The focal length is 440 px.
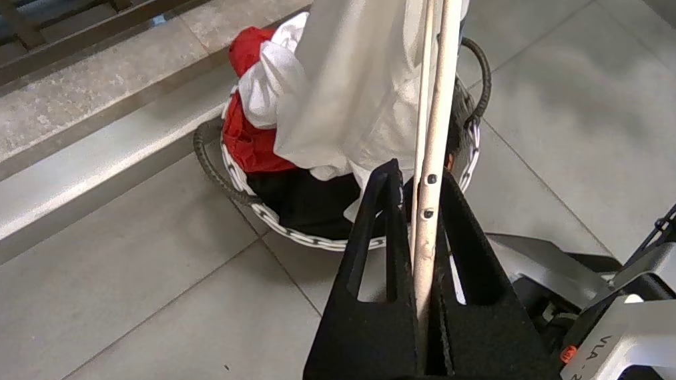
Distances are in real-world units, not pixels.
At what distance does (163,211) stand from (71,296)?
0.22 metres

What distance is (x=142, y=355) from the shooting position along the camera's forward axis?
0.81 metres

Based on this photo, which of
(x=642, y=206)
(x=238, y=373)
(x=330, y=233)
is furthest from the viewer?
(x=642, y=206)

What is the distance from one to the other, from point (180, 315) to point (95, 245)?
0.21 meters

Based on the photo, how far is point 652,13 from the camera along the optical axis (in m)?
1.24

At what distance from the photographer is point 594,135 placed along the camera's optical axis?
1.07 metres

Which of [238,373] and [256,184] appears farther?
[238,373]

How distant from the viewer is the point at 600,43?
1.18m

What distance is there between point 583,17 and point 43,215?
4.615 ft

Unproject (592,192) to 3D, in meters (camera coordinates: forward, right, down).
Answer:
(1.006, 0.619, 0.006)

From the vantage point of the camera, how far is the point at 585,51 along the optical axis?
115.9cm

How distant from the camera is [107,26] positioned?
0.66 meters

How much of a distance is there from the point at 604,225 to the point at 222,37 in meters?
0.92

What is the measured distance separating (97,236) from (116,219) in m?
0.04

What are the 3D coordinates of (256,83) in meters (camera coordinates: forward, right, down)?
(0.530, -0.097, -0.129)

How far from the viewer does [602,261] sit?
0.71 m

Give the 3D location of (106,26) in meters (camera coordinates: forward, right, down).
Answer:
(0.656, -0.336, -0.239)

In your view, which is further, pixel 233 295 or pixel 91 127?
pixel 233 295

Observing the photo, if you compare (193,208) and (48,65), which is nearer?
(48,65)

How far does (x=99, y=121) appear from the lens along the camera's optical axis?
0.68 m

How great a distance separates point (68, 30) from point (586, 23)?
1256mm

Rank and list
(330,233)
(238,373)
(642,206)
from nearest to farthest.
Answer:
(330,233) < (238,373) < (642,206)

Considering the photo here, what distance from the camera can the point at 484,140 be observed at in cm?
102.6
